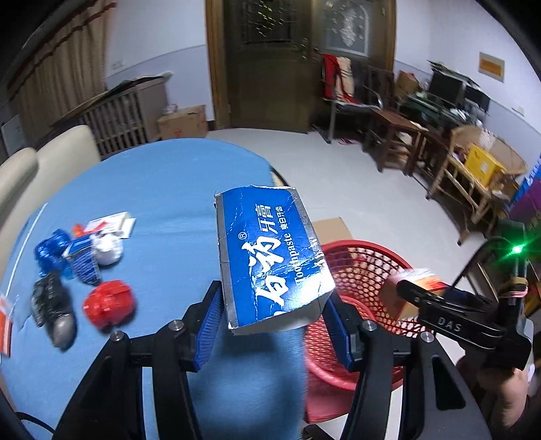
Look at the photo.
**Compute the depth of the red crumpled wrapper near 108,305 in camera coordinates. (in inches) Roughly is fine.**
7 in.

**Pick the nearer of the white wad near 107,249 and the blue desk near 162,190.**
The white wad.

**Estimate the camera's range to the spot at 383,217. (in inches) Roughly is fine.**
48 in.

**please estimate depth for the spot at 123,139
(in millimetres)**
1629 mm.

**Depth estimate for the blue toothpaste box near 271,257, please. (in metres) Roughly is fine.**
0.10 m.

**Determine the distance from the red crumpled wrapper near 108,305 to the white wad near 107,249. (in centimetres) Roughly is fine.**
10 cm.

